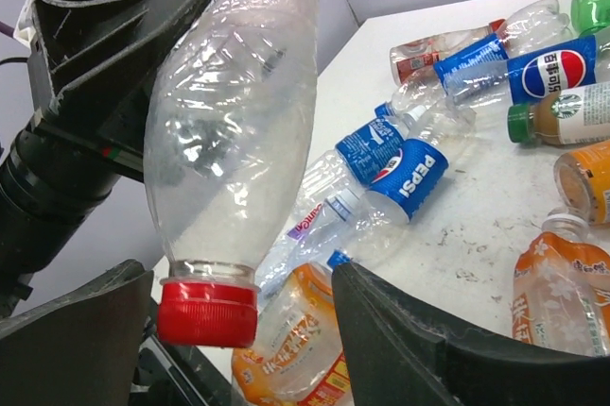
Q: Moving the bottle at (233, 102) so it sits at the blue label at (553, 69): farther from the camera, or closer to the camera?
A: Farther
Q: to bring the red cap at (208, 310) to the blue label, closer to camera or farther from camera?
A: Farther
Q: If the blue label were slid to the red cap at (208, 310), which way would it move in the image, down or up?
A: Down
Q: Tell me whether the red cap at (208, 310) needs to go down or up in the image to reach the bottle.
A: Up
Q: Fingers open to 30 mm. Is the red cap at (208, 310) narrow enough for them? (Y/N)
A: Y
